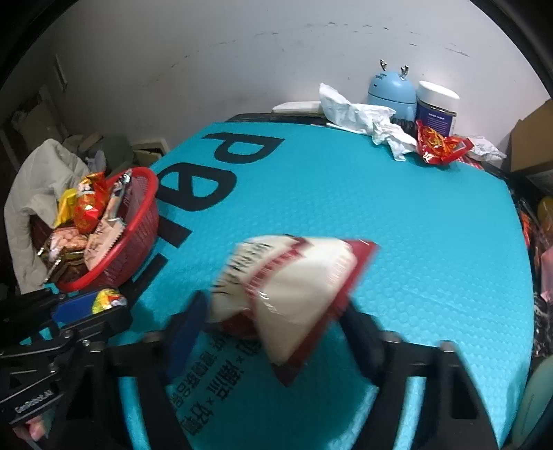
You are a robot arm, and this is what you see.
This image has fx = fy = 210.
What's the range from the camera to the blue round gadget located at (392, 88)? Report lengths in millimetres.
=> about 217 millimetres
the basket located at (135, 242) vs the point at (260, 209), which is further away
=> the point at (260, 209)
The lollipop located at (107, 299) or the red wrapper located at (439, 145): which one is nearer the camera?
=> the lollipop
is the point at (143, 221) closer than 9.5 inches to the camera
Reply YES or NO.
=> YES
